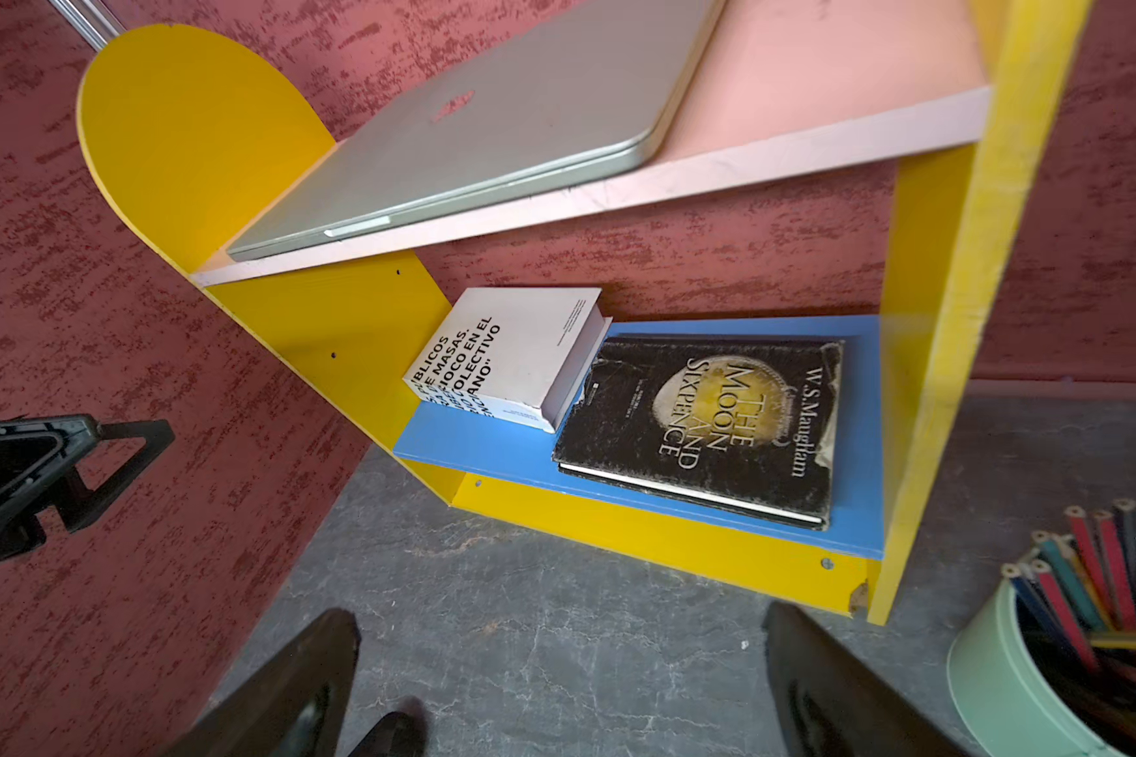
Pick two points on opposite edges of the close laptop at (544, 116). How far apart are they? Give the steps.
Real size ≈ 26.8 cm
Opposite edges: (266, 256), (710, 34)
Apparent size = √((710 - 266)² + (256 - 34)²) = 496 px
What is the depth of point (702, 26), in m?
0.176
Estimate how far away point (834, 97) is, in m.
0.125
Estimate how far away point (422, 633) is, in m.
0.539
